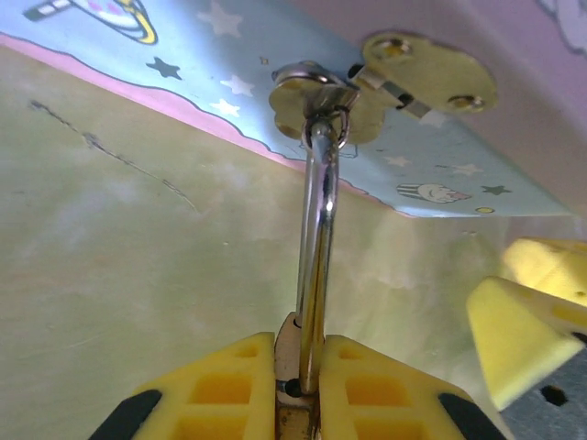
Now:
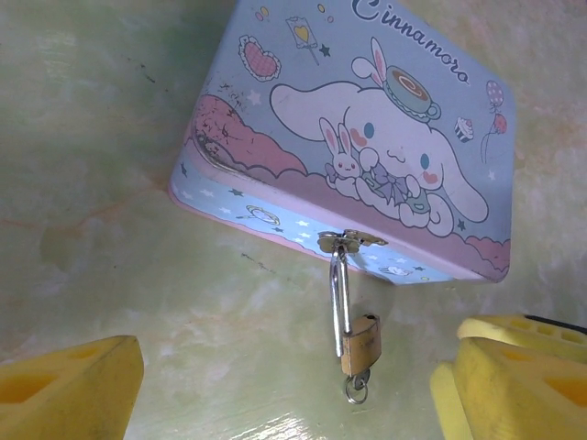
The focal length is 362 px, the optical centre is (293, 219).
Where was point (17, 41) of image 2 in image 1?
out of view
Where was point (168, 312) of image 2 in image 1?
out of view
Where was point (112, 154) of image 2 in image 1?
out of view
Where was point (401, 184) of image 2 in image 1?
out of view
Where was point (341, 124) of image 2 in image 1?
out of view
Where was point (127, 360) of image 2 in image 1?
on the gripper
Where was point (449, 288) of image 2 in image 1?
[467, 232]
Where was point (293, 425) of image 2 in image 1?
out of view
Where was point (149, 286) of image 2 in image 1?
out of view
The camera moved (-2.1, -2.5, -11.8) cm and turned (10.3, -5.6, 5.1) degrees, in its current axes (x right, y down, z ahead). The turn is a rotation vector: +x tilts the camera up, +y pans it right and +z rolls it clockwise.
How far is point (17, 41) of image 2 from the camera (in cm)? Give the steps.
Same point in image 1: out of view, so can't triangulate
Depth by eye ≈ 17.3 cm
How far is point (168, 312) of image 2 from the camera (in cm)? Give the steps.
Same point in image 1: out of view, so can't triangulate
Depth by eye ≈ 17.9 cm
